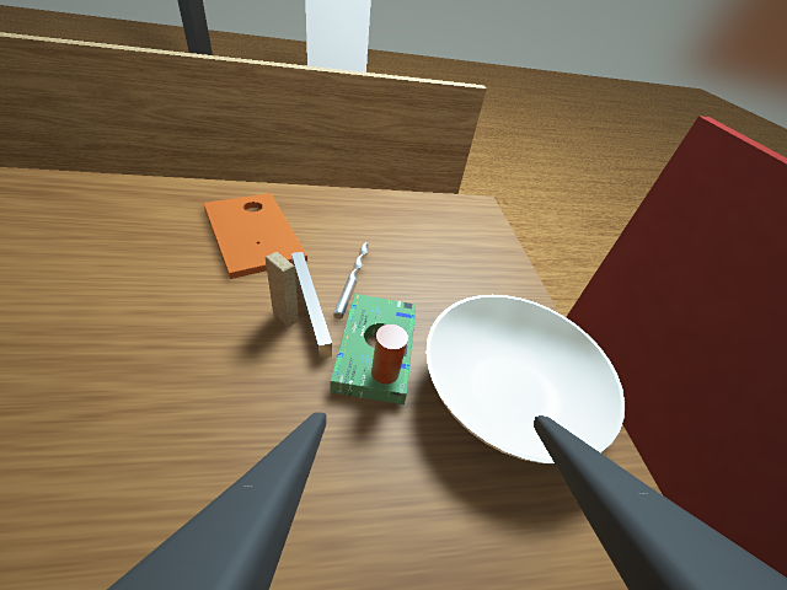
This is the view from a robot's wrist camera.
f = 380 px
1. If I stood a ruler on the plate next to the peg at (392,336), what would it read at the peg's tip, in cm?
about 4.9 cm
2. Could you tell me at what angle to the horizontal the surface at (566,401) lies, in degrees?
about 31 deg
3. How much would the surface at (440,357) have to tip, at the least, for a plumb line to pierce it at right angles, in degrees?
about 48 deg
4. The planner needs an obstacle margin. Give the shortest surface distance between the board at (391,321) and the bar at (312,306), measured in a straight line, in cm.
about 0.7 cm
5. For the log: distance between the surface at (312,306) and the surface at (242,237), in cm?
about 15.3 cm
